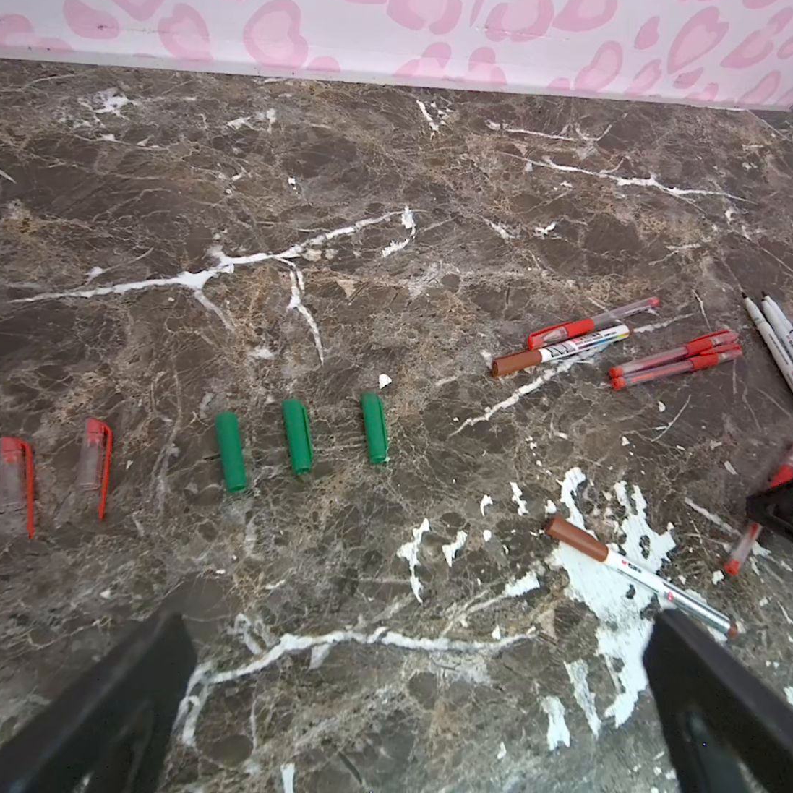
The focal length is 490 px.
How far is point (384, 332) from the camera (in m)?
0.353
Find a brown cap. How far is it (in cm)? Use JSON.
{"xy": [559, 529], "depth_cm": 31.3}
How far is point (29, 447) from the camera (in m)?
0.256
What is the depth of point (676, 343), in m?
0.432
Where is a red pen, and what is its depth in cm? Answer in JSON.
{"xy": [718, 339], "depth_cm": 43.6}
